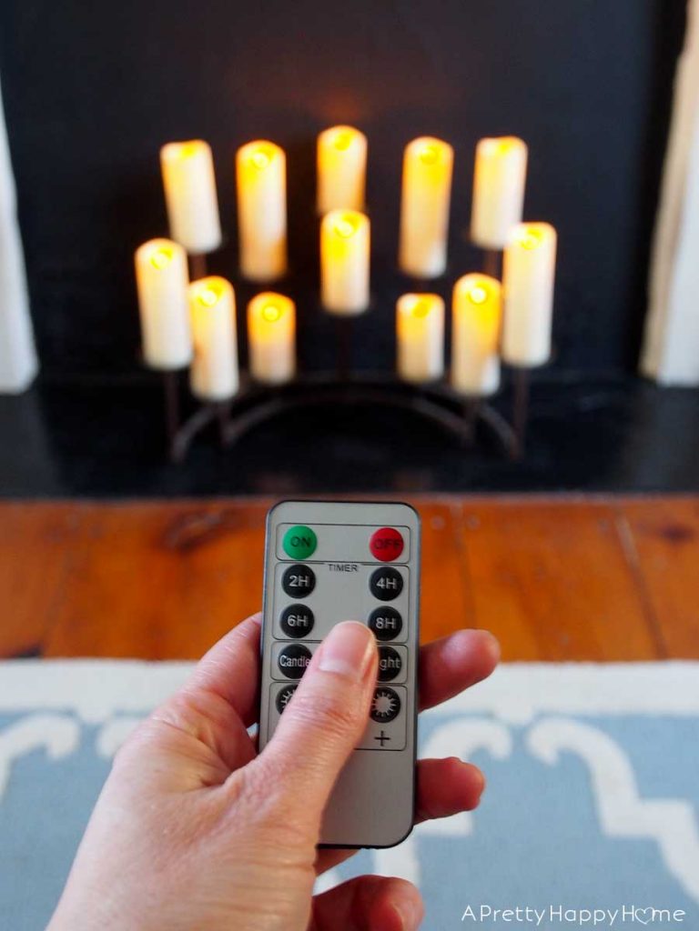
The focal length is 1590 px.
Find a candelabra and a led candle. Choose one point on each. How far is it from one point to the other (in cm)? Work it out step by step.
Candelabra: at (347, 393), depth: about 187.6 cm
Led candle: at (529, 295), depth: about 163.5 cm
Difference across the image: about 20.8 cm
Depth difference = 187.6 - 163.5 = 24.1 cm
Total distance = sqrt(difference across the image^2 + depth difference^2) = sqrt(20.8^2 + 24.1^2) = 31.8 cm
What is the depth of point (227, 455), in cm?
177.7
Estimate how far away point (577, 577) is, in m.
1.585
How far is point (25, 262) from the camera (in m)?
1.836
